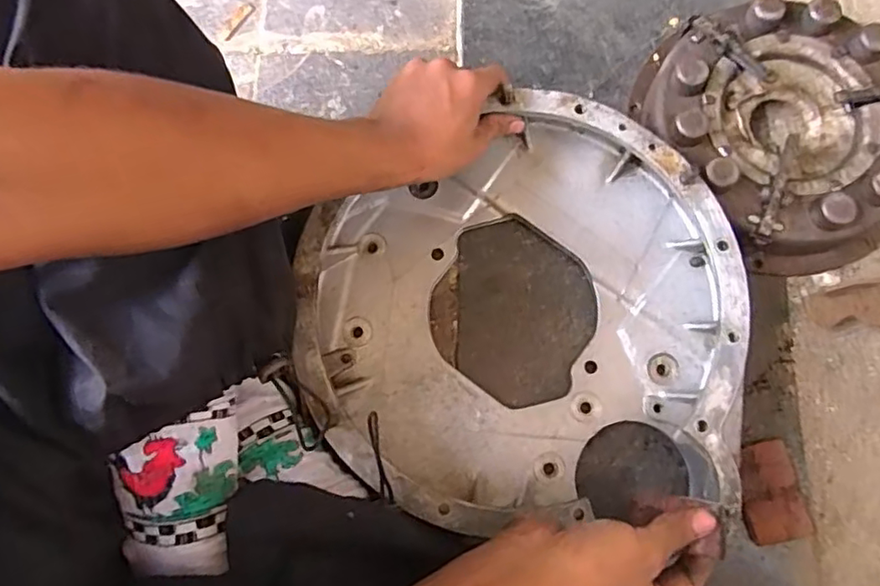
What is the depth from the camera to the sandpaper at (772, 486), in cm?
49.3
